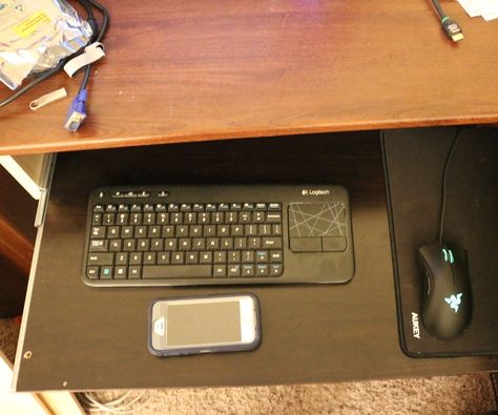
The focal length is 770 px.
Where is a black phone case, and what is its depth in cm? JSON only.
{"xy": [204, 348], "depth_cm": 97.0}
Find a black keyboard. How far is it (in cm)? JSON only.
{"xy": [219, 235], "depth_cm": 101.1}
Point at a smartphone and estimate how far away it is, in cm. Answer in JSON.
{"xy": [204, 325], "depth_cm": 98.0}
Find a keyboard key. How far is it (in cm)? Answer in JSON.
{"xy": [177, 271], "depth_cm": 99.8}
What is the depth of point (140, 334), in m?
0.984
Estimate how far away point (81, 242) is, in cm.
102.7
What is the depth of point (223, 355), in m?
0.977
